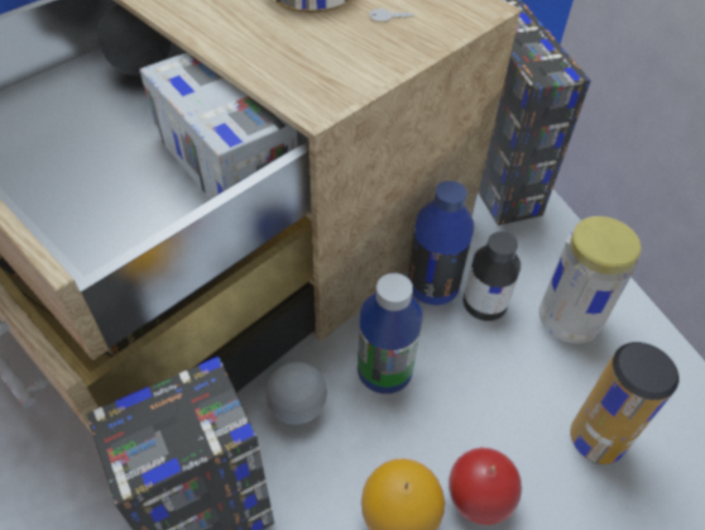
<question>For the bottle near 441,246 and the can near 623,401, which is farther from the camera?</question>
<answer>the bottle</answer>
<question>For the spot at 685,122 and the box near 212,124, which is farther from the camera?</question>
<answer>the spot at 685,122</answer>
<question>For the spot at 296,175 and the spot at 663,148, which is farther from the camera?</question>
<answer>the spot at 663,148</answer>
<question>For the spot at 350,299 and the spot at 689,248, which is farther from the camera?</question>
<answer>the spot at 689,248</answer>
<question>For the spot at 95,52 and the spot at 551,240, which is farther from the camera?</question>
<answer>the spot at 551,240</answer>
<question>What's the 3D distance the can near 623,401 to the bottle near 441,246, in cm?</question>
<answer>21.7 centimeters</answer>
